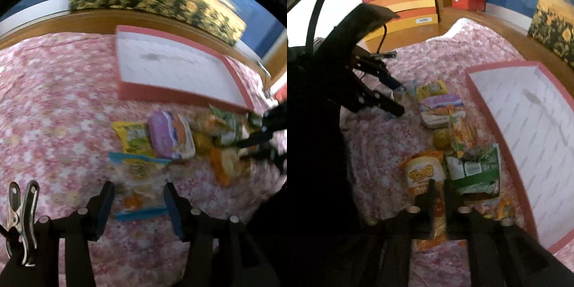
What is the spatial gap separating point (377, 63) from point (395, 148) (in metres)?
0.148

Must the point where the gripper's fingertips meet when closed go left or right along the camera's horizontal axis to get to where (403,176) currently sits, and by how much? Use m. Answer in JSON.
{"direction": "left", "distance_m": 0.042}

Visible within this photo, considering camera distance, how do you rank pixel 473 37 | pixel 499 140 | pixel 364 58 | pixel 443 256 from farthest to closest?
pixel 473 37 → pixel 364 58 → pixel 499 140 → pixel 443 256

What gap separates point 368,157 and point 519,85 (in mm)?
271

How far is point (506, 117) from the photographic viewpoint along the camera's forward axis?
0.549 ft

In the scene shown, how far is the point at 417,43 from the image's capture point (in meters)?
0.296

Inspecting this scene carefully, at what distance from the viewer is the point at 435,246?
112mm

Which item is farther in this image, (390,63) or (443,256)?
(390,63)

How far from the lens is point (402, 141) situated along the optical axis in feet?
0.567

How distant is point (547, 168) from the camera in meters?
0.126

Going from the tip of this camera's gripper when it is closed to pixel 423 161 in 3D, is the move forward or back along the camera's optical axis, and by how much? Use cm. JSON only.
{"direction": "forward", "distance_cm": 2.1}

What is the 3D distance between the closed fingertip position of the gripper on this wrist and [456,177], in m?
0.017

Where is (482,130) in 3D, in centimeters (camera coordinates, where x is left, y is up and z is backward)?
(-6.6, 1.8, -16.6)

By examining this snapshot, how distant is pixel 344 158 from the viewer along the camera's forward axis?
17.7cm

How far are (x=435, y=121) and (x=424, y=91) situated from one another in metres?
0.064

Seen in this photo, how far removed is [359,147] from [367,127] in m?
0.033

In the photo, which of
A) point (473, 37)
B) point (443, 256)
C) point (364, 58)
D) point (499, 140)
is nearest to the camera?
point (443, 256)

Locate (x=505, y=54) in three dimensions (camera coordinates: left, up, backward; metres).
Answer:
(-0.170, 0.212, -0.231)

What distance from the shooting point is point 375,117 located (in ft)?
0.649

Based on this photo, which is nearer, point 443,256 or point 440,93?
point 443,256

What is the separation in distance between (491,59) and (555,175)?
0.857 ft

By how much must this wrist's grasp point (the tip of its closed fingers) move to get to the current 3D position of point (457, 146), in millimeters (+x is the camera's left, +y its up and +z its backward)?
(-17, 37, -9)

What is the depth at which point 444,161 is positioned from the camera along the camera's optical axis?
0.146 meters

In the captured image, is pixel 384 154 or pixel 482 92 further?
pixel 482 92

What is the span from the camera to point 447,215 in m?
0.081

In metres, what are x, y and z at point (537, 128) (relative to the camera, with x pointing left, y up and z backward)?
(-0.153, 0.023, -0.151)
